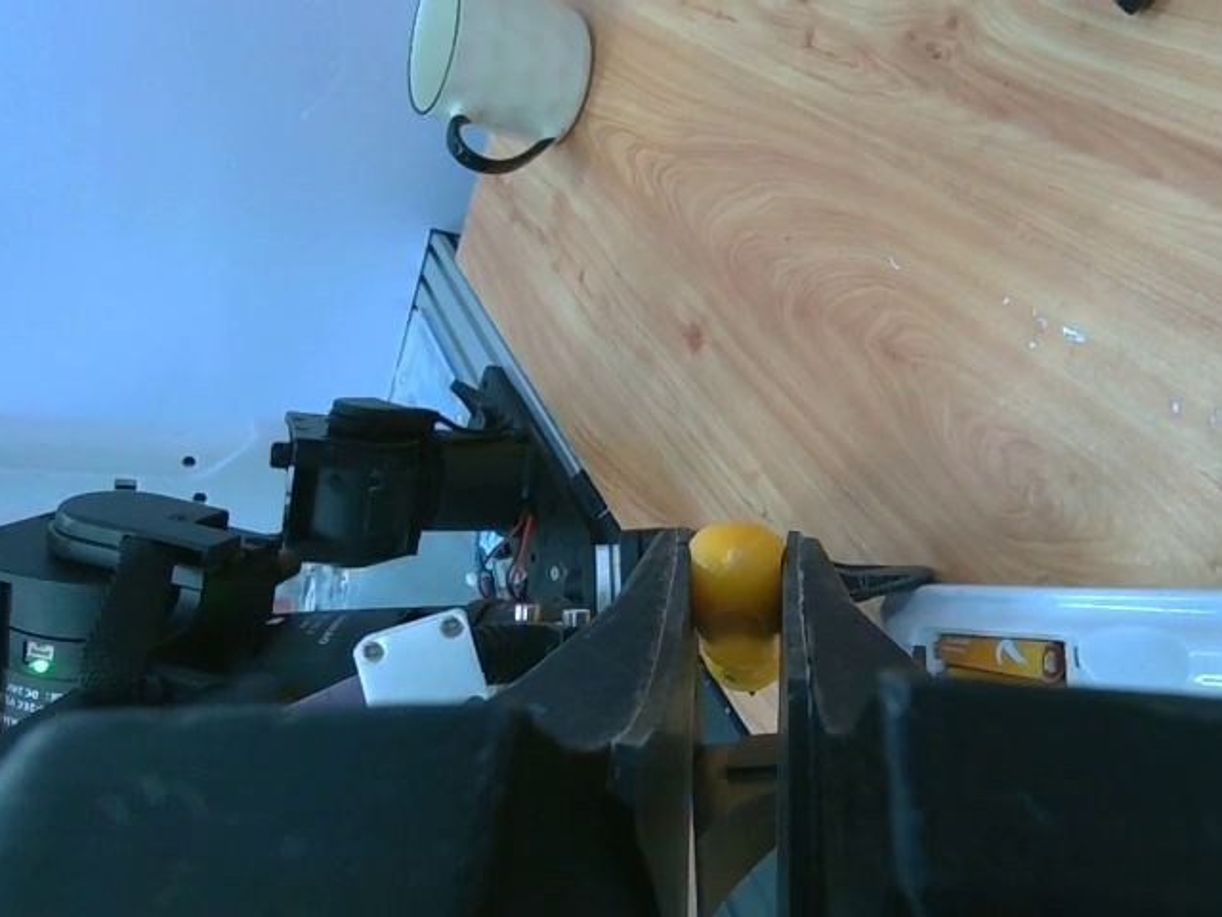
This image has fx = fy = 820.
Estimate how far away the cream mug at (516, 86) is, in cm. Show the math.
True size: about 10.8 cm
Edges: (409, 86), (587, 86)
Size in pixels = 587 - 409 = 178 px
Depth = focal length * true size / size in pixels = 820 * 10.8 / 178 = 49.8 cm
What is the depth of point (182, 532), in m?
0.231
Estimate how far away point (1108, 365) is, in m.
0.237
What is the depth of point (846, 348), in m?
0.320
